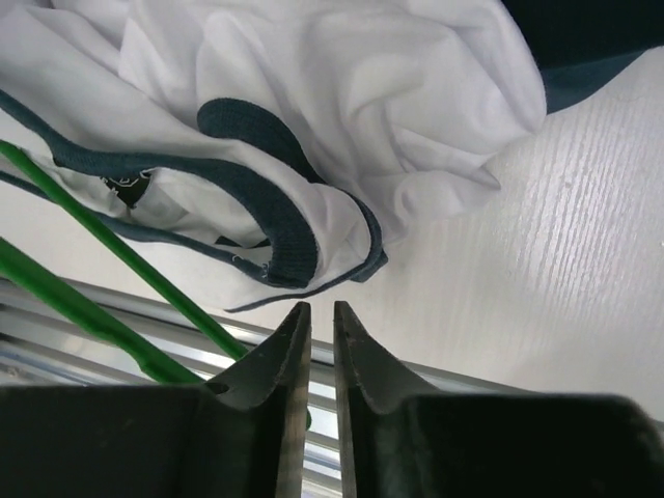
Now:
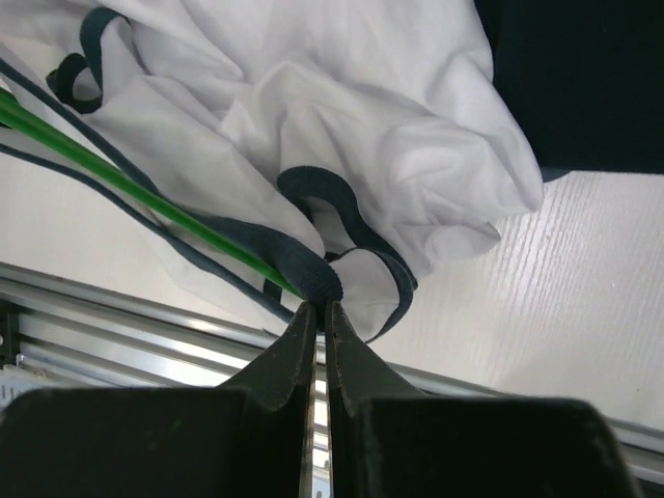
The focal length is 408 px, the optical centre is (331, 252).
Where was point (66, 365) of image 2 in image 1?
[38, 363]
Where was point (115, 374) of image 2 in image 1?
[86, 371]
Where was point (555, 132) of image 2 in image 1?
[557, 2]
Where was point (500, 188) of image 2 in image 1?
[484, 105]
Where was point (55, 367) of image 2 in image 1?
[26, 366]
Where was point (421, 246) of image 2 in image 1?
[390, 201]
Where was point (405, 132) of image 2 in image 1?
[335, 27]
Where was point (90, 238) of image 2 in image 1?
[46, 222]
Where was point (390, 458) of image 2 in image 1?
on the gripper
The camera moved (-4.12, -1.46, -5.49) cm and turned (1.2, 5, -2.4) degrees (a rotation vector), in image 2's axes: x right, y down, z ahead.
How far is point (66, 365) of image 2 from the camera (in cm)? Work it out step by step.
Match in image 1: (38, 363)
Lens distortion: small
Without the rotation = (38, 363) rotated by (-1.2, -5, 2.4) degrees = (-27, 366)
Parallax in x = -27 - 66 = -93 px
Pixels from centre = -27 - 331 = -358 px
Depth = (focal length · move right - pixels from centre · move ahead) / parallax = (408 · (-4.12) - (-358) · (-5.49)) / (-93) = (-1680.96 - 1965.42) / (-93) = -3646.38 / (-93) = 39.2 cm
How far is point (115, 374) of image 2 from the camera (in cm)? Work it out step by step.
Match in image 1: (86, 371)
Lens distortion: small
Without the rotation = (86, 371) rotated by (-1.2, -5, 2.4) degrees = (28, 376)
Parallax in x = 28 - 115 = -87 px
Pixels from centre = 28 - 331 = -303 px
Depth = (focal length · move right - pixels from centre · move ahead) / parallax = (408 · (-4.12) - (-303) · (-5.49)) / (-87) = (-1680.96 - 1663.47) / (-87) = -3344.43 / (-87) = 38.4 cm
